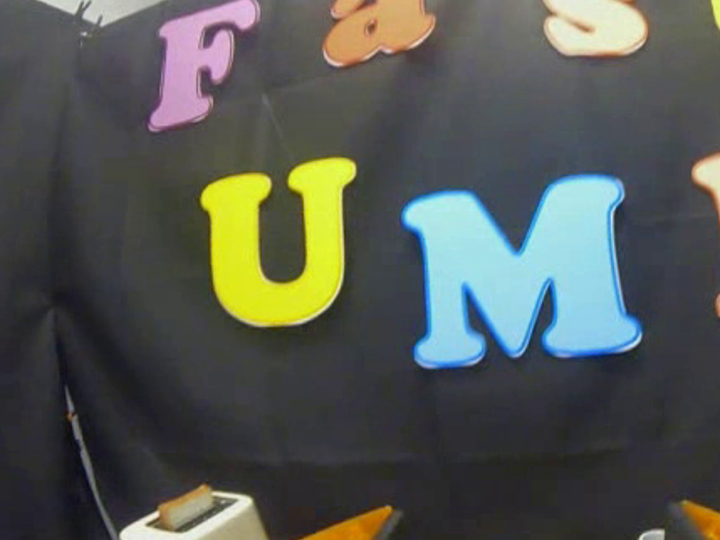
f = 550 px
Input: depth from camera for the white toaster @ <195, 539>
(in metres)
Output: 0.607
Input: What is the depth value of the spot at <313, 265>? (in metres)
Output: 0.902
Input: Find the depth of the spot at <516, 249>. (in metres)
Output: 0.790
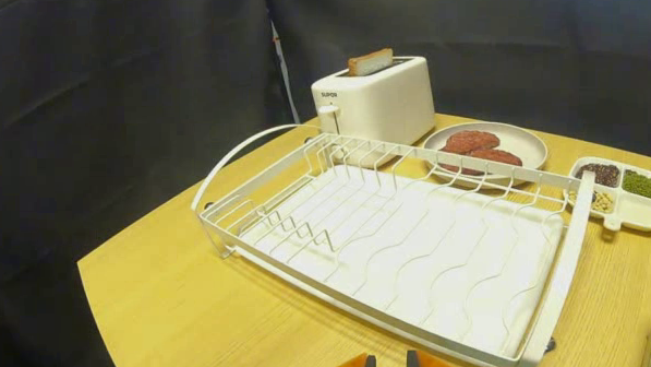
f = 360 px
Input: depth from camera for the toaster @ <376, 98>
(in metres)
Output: 0.504
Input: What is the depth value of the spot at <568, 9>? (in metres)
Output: 0.480
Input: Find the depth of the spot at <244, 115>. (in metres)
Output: 0.982
